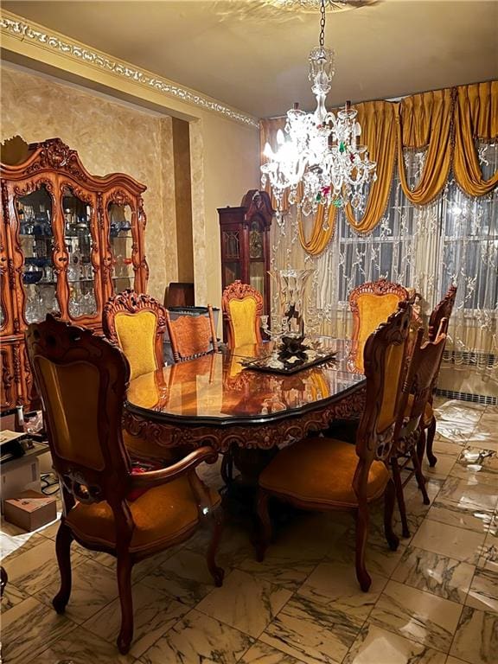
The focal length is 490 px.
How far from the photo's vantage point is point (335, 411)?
7.07 ft

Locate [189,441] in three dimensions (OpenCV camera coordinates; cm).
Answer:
(-23, 43, 191)

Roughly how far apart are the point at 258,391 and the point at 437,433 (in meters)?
2.06

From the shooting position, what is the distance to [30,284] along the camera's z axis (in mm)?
3553

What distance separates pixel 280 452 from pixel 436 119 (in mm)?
3528

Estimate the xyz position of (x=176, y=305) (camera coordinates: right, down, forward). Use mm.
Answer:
(-750, -274, 5066)

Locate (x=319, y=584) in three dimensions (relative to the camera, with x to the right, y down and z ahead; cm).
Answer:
(29, 105, 202)

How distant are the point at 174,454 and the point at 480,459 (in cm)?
210

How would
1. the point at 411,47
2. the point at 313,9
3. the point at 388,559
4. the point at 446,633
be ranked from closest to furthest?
1. the point at 446,633
2. the point at 388,559
3. the point at 313,9
4. the point at 411,47

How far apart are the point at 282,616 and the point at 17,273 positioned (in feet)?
8.92

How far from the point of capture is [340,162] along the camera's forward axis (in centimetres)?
329

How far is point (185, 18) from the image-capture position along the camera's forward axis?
2961 millimetres

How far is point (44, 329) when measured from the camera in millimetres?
1557

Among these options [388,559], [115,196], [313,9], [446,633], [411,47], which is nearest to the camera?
[446,633]

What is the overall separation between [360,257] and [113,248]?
2366mm

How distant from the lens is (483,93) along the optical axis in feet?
13.4

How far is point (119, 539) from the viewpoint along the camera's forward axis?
1.62 meters

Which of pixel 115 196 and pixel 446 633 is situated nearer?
pixel 446 633

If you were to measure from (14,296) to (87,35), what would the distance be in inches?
70.6

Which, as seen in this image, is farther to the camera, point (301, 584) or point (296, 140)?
point (296, 140)

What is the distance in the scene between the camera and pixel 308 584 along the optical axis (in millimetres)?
2025

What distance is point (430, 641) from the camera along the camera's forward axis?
171 centimetres
